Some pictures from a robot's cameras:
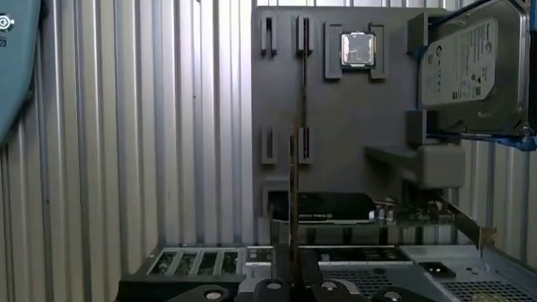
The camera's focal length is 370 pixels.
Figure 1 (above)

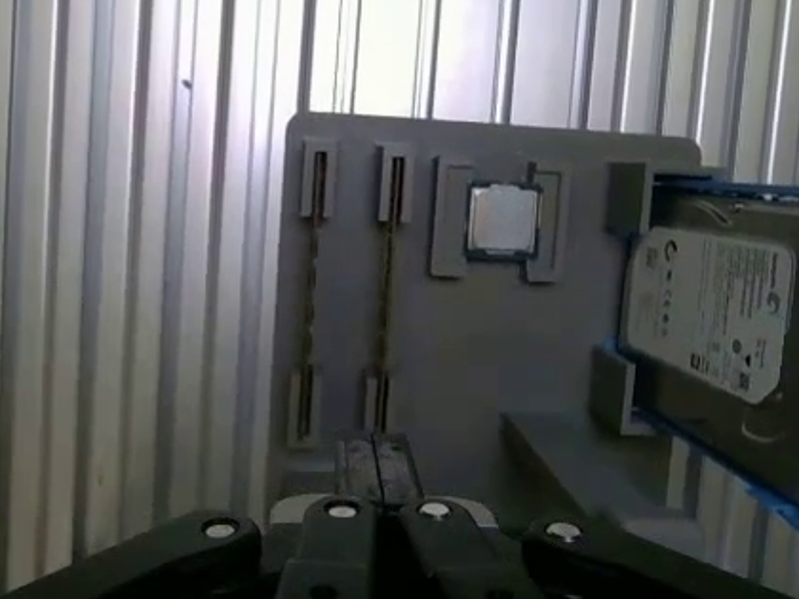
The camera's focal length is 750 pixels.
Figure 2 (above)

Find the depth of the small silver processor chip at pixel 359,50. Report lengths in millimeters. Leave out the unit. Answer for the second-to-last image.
367
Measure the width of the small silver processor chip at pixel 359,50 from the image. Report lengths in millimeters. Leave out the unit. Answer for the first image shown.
33
